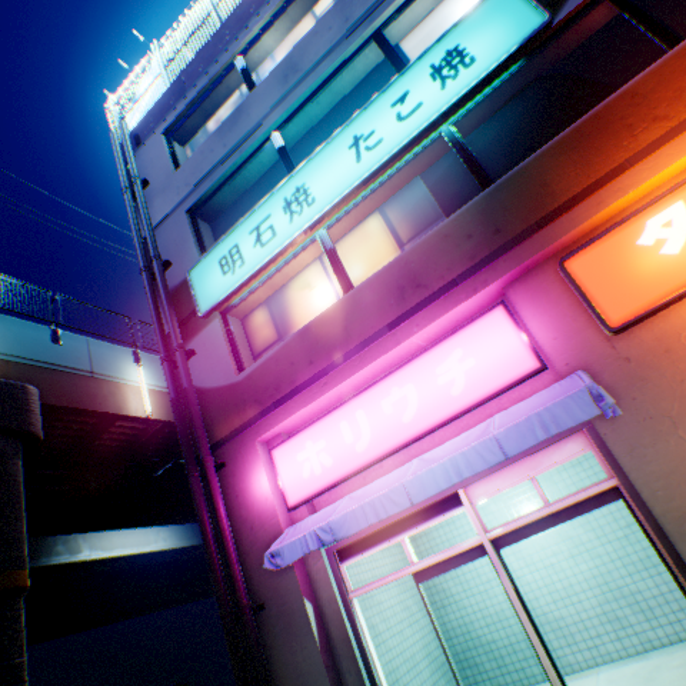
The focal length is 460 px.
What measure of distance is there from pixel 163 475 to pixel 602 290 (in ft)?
54.2

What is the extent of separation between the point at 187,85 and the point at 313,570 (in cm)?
1213

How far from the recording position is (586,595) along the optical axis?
766cm

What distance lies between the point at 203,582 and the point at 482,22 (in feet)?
128

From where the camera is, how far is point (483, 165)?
310 inches

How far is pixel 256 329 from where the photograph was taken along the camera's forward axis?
968 centimetres

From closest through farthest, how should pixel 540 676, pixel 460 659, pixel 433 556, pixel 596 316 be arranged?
pixel 596 316 → pixel 433 556 → pixel 540 676 → pixel 460 659

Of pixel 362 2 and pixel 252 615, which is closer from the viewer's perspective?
pixel 252 615

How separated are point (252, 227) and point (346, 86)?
3622mm

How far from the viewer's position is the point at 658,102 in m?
6.03

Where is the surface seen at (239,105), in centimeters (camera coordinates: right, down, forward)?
(-261, -595, 1199)

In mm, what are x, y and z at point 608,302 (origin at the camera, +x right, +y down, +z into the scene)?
(3324, -492, 5784)

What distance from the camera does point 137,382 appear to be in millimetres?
14422

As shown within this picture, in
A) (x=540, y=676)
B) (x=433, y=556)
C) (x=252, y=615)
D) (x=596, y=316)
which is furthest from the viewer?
(x=540, y=676)

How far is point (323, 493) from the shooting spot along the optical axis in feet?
24.1

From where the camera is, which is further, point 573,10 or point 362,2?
point 362,2

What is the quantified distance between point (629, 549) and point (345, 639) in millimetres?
5021

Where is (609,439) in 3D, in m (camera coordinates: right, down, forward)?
(3.26, 1.19, 5.52)

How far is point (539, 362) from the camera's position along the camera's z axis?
600cm

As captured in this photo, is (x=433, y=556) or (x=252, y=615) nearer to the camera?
(x=433, y=556)

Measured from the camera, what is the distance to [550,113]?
7483 mm

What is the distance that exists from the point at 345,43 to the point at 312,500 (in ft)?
28.9

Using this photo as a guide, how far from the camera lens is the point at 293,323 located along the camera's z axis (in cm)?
917
